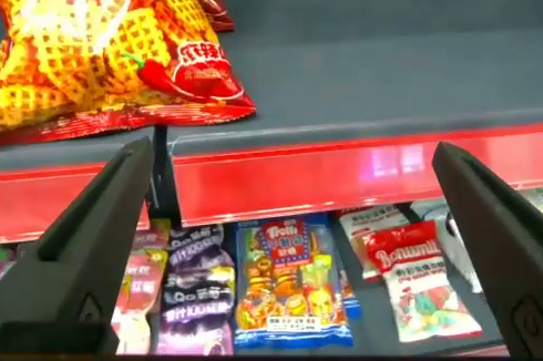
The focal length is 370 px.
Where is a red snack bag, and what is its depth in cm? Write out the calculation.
Location: (432, 315)
Endpoints: (401, 228), (440, 334)
Apparent size = sqrt((440 - 401)^2 + (334 - 228)^2) = 113 px
Physical size ≈ 15.3 cm
Depth = focal length * physical size / apparent size = 370 * 15.3 / 113 = 50.1 cm
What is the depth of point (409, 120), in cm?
20.1
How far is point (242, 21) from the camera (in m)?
0.299
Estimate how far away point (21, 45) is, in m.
0.166
